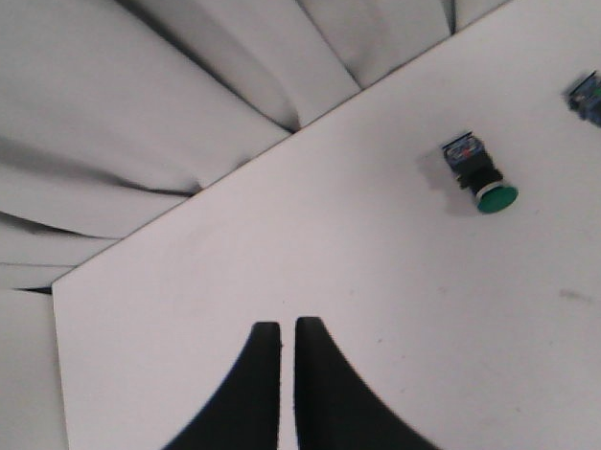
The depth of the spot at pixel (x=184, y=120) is 46.6 cm.
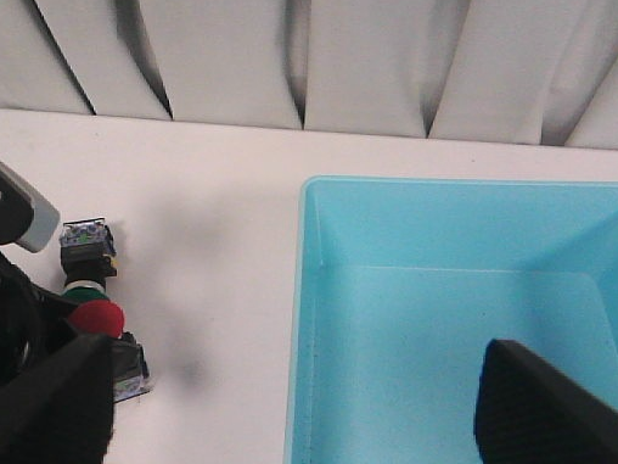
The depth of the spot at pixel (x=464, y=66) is 47.9 cm.
